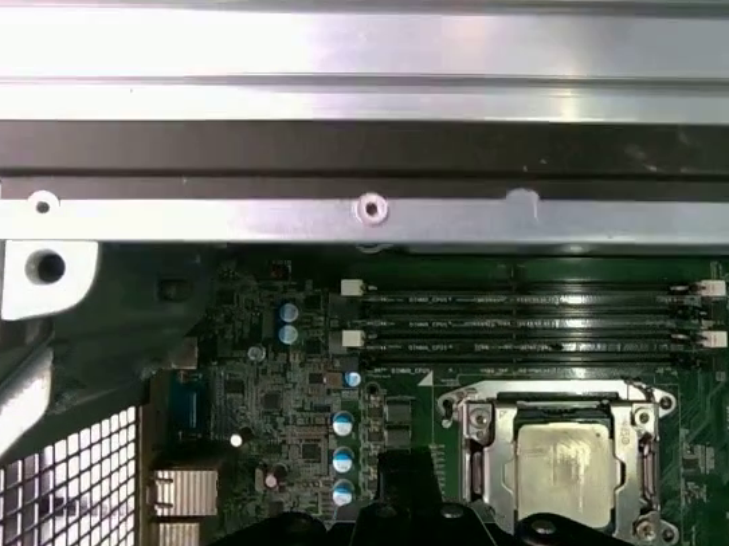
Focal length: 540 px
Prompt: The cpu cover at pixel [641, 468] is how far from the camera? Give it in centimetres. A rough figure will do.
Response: 22 centimetres

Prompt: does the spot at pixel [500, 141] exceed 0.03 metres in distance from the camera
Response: Yep

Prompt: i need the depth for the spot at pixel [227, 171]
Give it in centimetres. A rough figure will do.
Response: 8 centimetres

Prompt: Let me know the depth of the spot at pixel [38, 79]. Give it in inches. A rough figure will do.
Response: 10 inches

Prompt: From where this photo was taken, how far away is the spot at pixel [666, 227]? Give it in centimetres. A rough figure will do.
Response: 8 centimetres

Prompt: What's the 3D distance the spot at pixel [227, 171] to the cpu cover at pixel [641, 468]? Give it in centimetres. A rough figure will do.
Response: 22 centimetres

